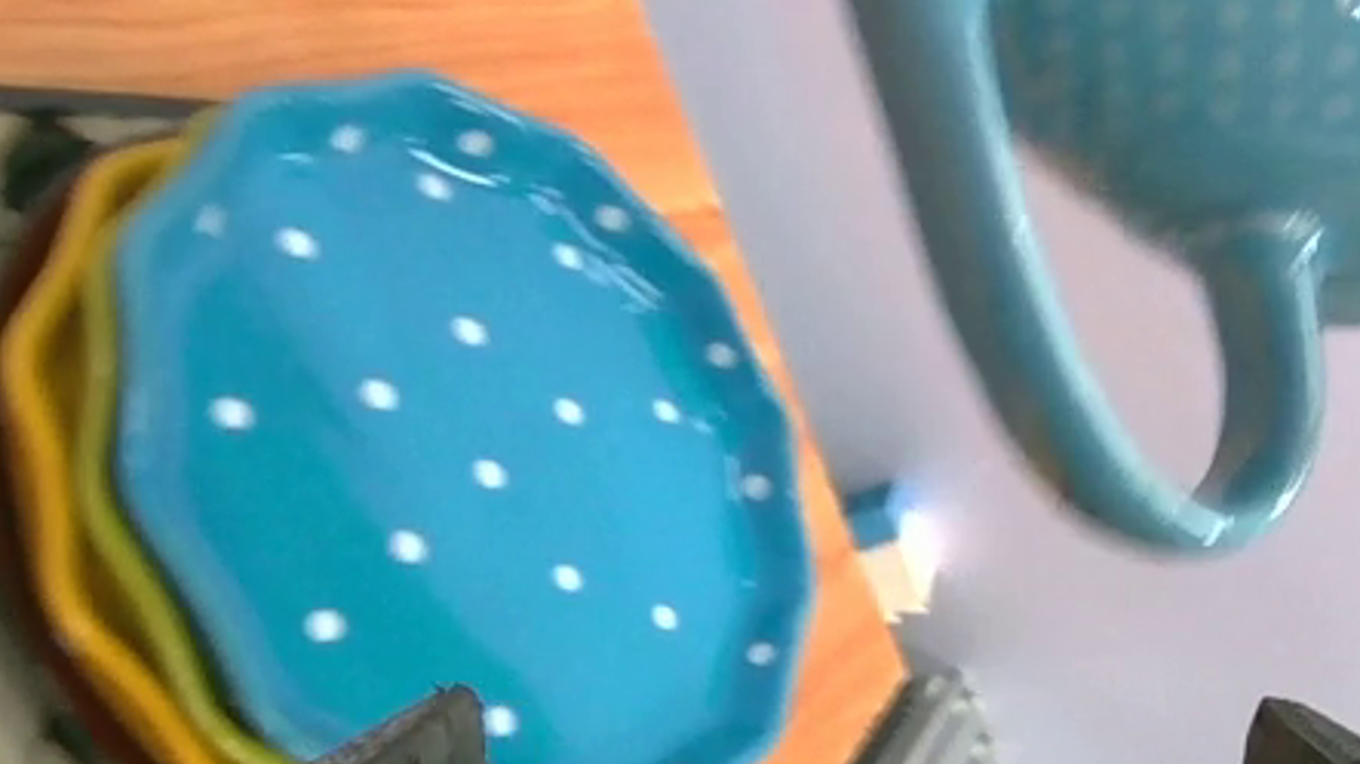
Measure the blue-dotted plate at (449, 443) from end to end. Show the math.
True size ≈ 18.7 cm
Opposite edges: (170, 185), (747, 762)
Size in the image = √((747 − 170)² + (762 − 185)²) = 816 px
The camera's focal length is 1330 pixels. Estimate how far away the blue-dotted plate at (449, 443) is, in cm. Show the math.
Depth = focal length × true size ÷ size in the image = 1330 × 18.7 ÷ 816 = 30.5 cm
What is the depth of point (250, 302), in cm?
28.8
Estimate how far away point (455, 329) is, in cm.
33.1
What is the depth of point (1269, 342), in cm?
15.4
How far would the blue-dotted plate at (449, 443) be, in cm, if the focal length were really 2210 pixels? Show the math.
Depth = focal length × true size ÷ size in the image = 2210 × 18.7 ÷ 816 = 50.6 cm
